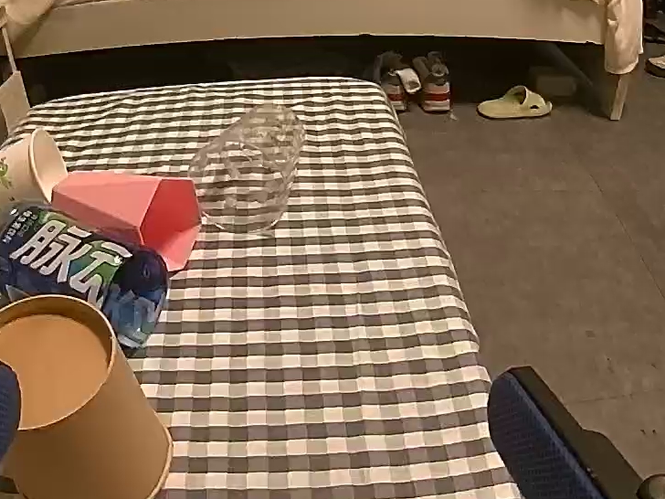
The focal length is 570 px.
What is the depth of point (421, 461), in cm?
25.1
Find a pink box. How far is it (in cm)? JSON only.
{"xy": [142, 210], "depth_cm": 33.8}
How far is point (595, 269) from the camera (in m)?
1.028
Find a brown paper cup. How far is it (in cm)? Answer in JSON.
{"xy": [86, 458], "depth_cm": 20.9}
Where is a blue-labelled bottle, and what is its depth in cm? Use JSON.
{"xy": [40, 251], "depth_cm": 30.5}
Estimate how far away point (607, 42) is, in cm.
133.2
